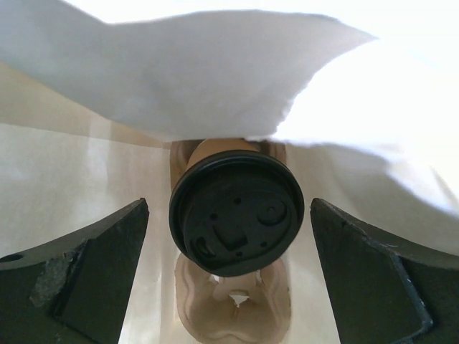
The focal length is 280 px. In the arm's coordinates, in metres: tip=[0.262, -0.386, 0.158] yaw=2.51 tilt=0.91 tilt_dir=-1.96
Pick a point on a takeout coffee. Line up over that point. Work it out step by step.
Takeout coffee: at (237, 211)
Spot straight below the gripper: (240, 202)
Gap right in the image ≈ -0.004 m
Gap up in the image ≈ -0.007 m
Image right, in the arm's axes = (cos(yaw), sin(yaw)) = (cos(2.51), sin(2.51)) = (-0.807, 0.590)
Image up, in the arm's axes = (-sin(yaw), cos(yaw)) = (-0.590, -0.807)
Move = gap right × image right + gap up × image up = -0.004 × (-0.807, 0.590) + (-0.007) × (-0.590, -0.807) = (0.007, 0.003) m
Target = tip + move = (0.262, -0.386) + (0.007, 0.003) = (0.269, -0.383) m
Length of the move = √(0.007² + 0.003²) = 0.008 m
Already lined up (within 0.02 m)? 0.008 < 0.02, so yes
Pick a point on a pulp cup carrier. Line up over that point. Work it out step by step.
Pulp cup carrier: at (234, 308)
Spot straight below the gripper: (240, 202)
Gap right in the image ≈ -0.037 m
Gap up in the image ≈ -0.122 m
Image right, in the arm's axes = (cos(yaw), sin(yaw)) = (cos(2.51), sin(2.51)) = (-0.807, 0.590)
Image up, in the arm's axes = (-sin(yaw), cos(yaw)) = (-0.590, -0.807)
Move = gap right × image right + gap up × image up = -0.037 × (-0.807, 0.590) + (-0.122) × (-0.590, -0.807) = (0.102, 0.077) m
Target = tip + move = (0.262, -0.386) + (0.102, 0.077) = (0.364, -0.309) m
Length of the move = √(0.102² + 0.077²) = 0.128 m
Already lined up (within 0.02 m)? 0.128 ≥ 0.02, so no
